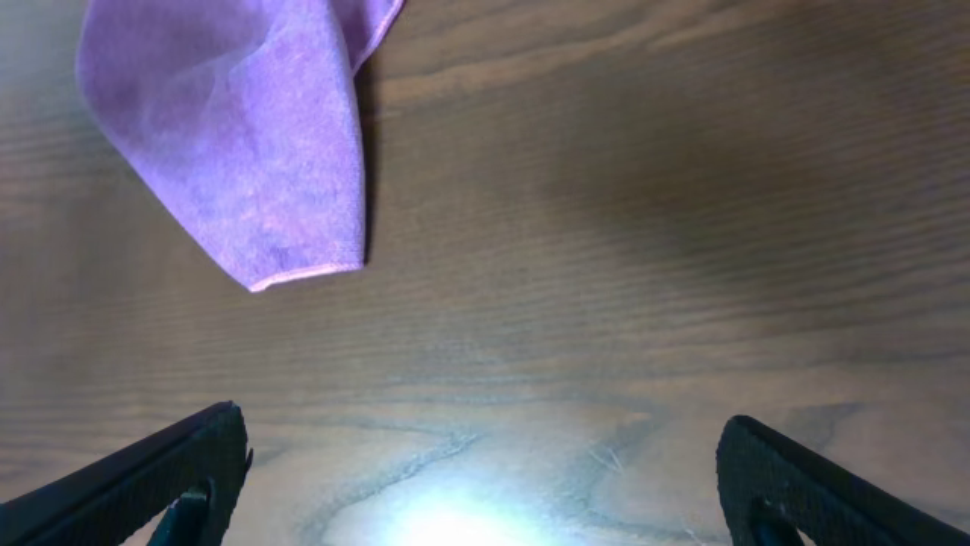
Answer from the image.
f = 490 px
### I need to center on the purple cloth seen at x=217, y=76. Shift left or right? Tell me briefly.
The purple cloth seen at x=217, y=76 lies to the gripper's left.

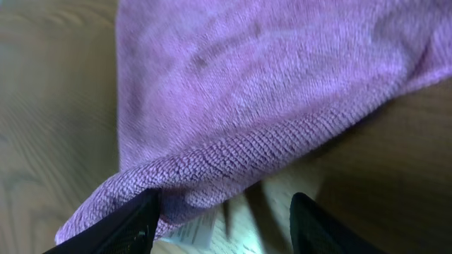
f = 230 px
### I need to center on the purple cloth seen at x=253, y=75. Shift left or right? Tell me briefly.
The purple cloth seen at x=253, y=75 lies to the gripper's right.

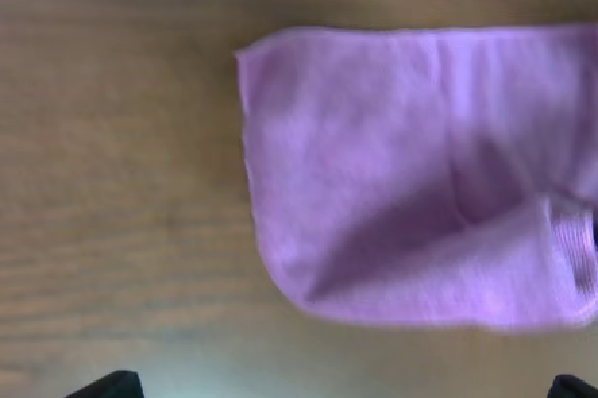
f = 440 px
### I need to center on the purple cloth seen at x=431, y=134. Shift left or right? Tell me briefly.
The purple cloth seen at x=431, y=134 lies to the gripper's right.

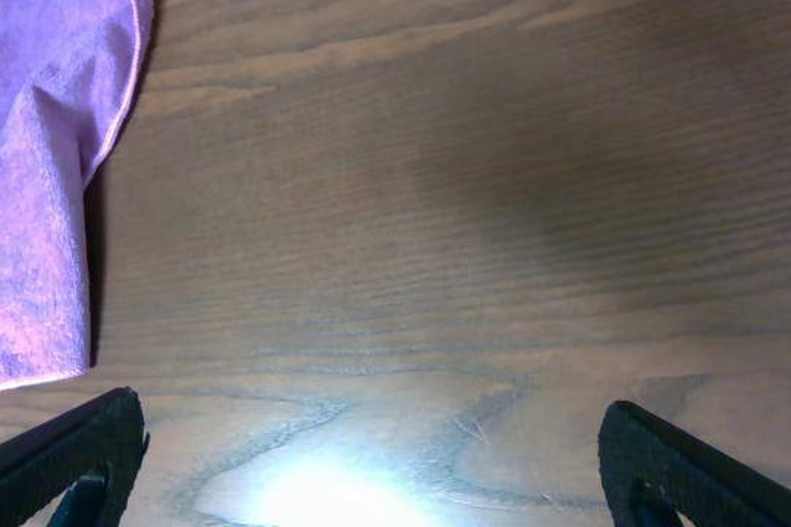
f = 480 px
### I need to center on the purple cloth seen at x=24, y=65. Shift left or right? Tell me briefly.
The purple cloth seen at x=24, y=65 lies to the gripper's left.

